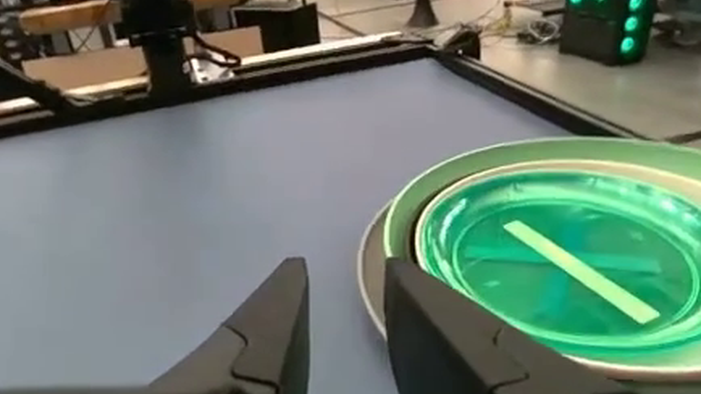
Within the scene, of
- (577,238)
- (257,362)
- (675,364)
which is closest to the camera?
(257,362)

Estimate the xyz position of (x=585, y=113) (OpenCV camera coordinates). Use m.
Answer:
(0.224, -0.080, 0.530)

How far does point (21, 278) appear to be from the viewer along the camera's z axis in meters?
0.37

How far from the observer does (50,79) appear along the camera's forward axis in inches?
68.86

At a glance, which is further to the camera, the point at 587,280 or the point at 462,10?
the point at 462,10

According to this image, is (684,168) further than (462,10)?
No

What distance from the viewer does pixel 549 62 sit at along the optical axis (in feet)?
12.49

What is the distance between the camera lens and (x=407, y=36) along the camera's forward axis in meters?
0.84

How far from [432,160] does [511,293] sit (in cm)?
21.7

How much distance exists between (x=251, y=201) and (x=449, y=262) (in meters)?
0.20

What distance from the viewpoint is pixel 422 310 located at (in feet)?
0.27

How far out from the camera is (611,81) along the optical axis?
3389 millimetres

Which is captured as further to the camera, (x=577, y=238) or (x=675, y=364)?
(x=577, y=238)

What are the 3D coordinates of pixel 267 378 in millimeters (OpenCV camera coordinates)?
(-10, 21, 61)

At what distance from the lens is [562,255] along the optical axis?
1.050ft

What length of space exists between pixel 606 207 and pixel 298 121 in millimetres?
354

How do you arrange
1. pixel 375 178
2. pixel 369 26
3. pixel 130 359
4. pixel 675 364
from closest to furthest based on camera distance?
pixel 675 364 < pixel 130 359 < pixel 375 178 < pixel 369 26

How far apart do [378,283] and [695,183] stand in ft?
0.67

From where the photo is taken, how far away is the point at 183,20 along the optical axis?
2.150 feet

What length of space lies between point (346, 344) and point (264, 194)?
19.6cm

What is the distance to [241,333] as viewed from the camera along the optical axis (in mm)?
72

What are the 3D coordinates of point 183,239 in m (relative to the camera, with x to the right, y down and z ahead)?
(-0.131, 0.033, 0.400)

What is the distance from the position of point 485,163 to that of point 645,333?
17.3 centimetres
